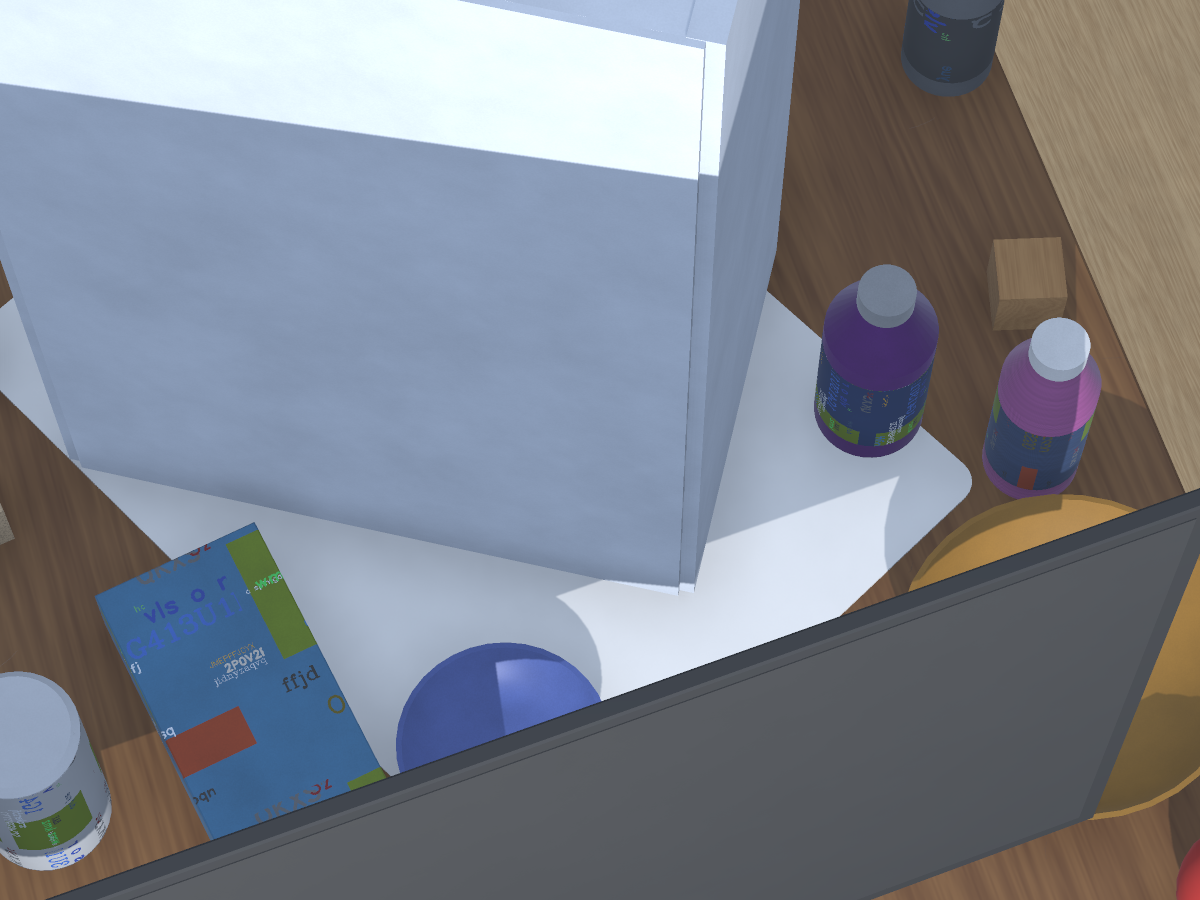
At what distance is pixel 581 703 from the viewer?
1.755 meters

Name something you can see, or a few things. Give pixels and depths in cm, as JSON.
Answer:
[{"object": "bottle", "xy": [875, 363], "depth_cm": 173.8}, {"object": "box", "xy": [237, 684], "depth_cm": 173.3}]

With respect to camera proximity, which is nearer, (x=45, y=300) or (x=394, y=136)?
(x=394, y=136)

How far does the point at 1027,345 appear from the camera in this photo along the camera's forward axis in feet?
5.689

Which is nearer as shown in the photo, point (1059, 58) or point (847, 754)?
point (847, 754)

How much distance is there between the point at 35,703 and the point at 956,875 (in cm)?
47.9

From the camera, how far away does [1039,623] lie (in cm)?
132.0

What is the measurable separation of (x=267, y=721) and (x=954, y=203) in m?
0.496

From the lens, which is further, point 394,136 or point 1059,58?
point 1059,58

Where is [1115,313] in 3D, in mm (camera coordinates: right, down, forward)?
(417, -110, 2714)

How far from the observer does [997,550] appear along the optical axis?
5.863 ft

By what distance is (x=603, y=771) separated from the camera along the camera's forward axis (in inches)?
50.53

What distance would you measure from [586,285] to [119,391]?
13.17 inches

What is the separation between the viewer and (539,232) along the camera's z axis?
4.794 ft

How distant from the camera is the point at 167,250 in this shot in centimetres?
156.3

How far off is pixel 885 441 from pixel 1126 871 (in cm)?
26.4

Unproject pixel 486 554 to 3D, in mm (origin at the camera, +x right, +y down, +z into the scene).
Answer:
(-61, 56, 1807)

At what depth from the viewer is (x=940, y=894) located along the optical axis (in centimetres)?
172.8
